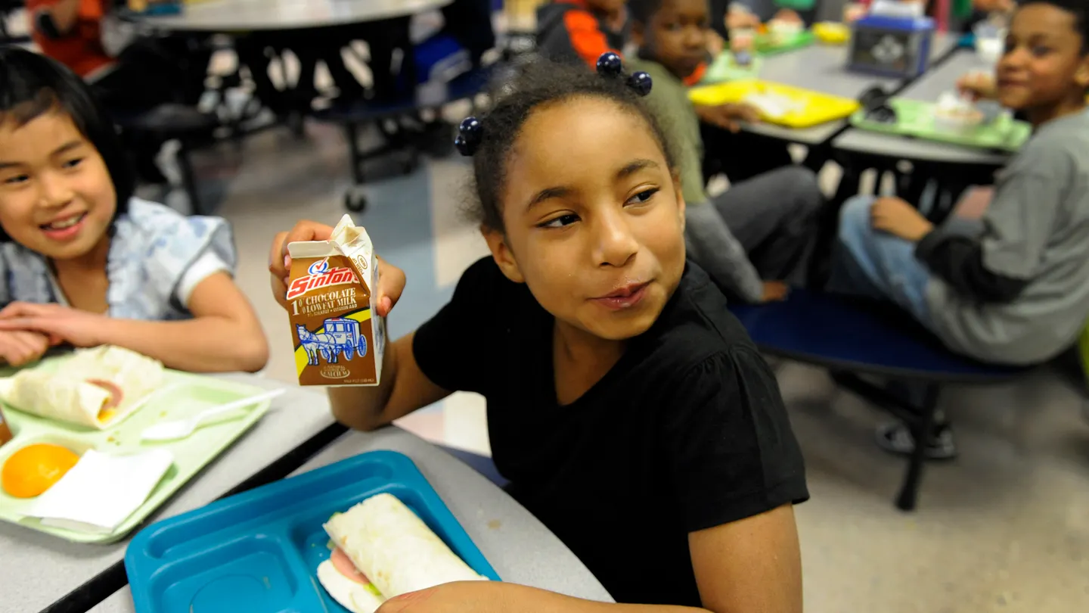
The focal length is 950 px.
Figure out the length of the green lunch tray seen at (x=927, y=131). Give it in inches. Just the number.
11
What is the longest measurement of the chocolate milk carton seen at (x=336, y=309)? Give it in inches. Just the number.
4
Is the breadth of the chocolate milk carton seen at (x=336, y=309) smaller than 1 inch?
No
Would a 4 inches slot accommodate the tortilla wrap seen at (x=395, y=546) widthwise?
Yes
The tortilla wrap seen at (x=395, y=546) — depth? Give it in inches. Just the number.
27
